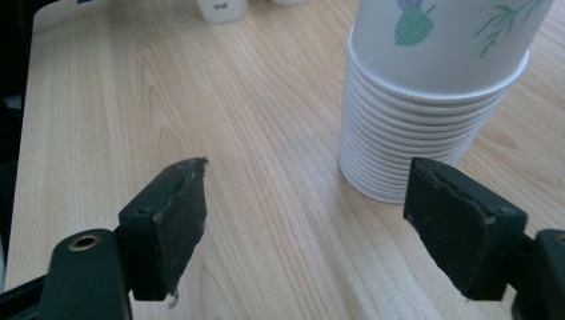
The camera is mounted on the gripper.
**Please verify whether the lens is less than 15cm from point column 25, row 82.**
nope

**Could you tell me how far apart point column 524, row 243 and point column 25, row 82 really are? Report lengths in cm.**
45.3

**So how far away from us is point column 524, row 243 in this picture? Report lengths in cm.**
6.3

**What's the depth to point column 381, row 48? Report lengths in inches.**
4.2

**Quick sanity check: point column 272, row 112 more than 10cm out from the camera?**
yep

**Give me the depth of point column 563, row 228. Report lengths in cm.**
16.6

